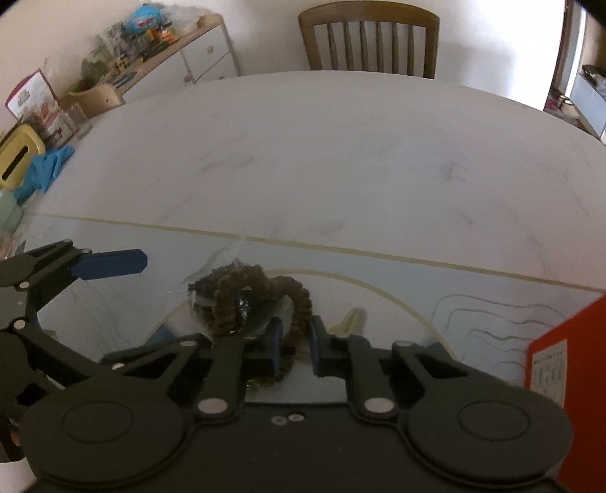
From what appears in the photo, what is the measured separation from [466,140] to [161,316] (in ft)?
1.066

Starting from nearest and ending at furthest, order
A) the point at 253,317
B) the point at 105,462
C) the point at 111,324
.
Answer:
1. the point at 105,462
2. the point at 253,317
3. the point at 111,324

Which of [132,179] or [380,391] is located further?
[132,179]

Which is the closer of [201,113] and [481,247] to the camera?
[481,247]

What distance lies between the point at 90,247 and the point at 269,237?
0.214 metres

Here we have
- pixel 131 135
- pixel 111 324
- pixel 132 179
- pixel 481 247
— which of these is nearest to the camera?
pixel 481 247

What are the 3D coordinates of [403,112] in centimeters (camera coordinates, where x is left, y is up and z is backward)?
(-11.7, 16.3, -26.8)

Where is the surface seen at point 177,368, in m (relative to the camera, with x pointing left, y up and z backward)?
(0.034, -0.031, -0.070)

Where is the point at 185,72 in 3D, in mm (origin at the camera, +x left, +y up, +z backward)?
(347, 575, -681)

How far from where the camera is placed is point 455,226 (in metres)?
0.189

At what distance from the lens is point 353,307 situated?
17.4cm

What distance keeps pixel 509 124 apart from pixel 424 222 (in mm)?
211

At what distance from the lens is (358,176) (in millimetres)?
229

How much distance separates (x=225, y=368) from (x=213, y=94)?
42.6cm

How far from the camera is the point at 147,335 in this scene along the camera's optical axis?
18.9cm

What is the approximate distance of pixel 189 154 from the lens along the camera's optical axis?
295mm

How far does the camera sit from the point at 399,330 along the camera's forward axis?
0.161 m

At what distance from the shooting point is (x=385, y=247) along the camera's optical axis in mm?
191

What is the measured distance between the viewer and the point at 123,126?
40.5cm

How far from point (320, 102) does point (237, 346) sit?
30.3cm

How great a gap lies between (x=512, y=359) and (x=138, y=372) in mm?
198

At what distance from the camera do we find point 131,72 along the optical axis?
557 millimetres

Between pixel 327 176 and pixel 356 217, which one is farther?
pixel 327 176
